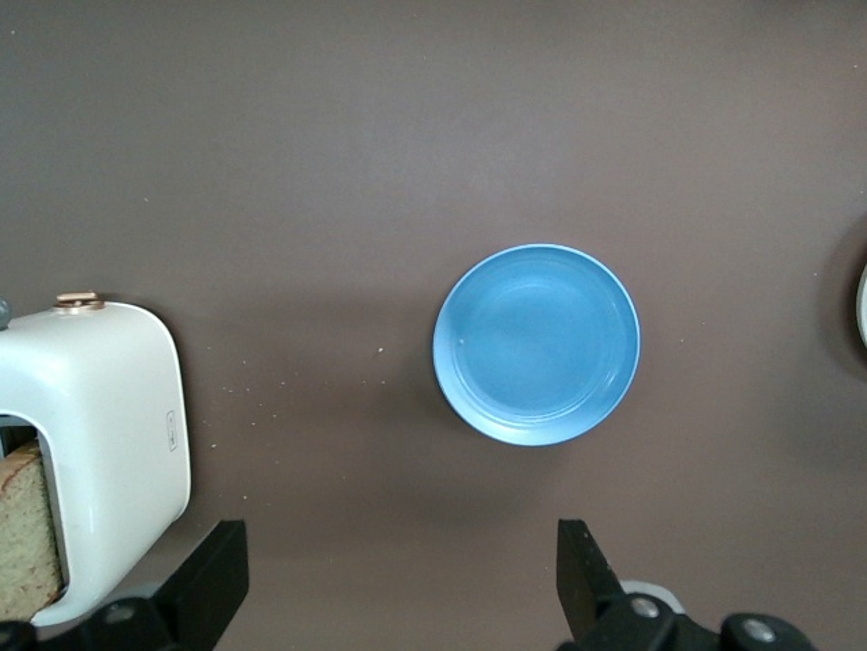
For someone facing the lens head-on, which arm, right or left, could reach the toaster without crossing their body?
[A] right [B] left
[A] right
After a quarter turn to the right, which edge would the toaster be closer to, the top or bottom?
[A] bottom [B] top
[B] top
